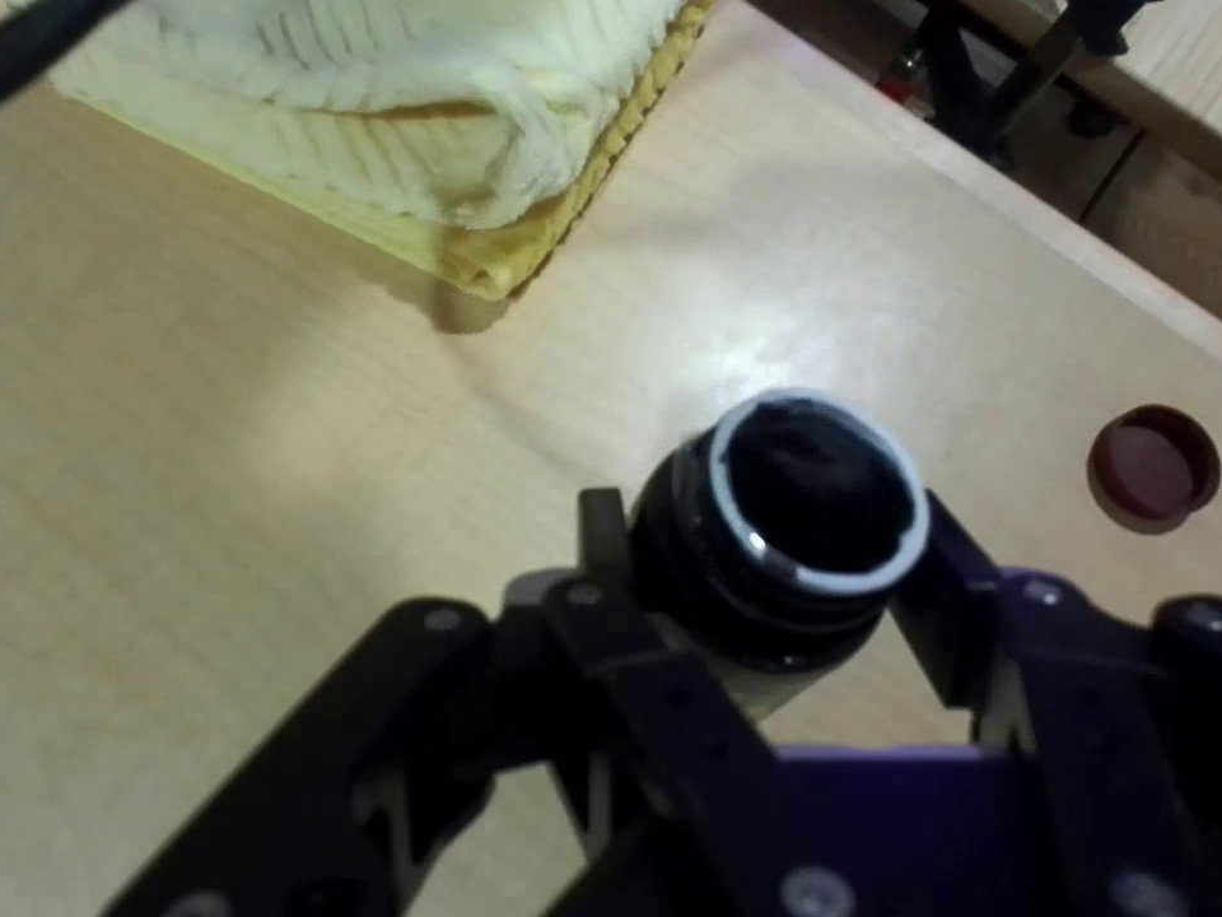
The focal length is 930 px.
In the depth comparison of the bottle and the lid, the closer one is the bottle.
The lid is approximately 4.5 cm in width.
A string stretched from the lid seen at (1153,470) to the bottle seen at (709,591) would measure 25.9 cm.
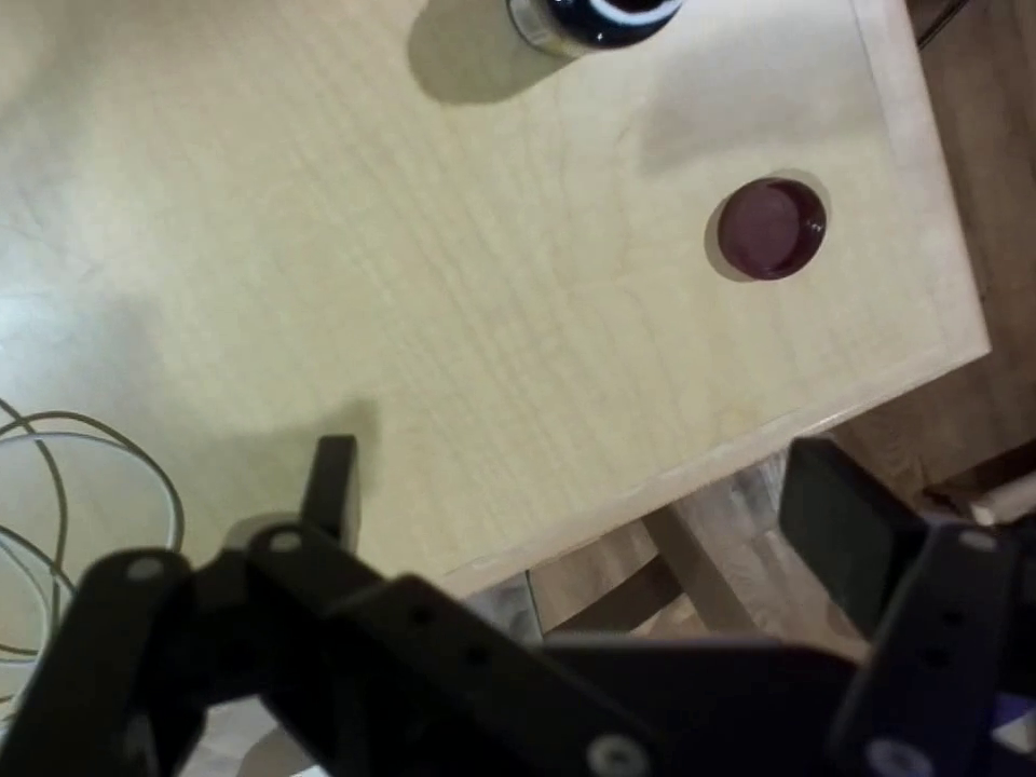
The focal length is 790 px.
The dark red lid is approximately 4.4 cm in width.
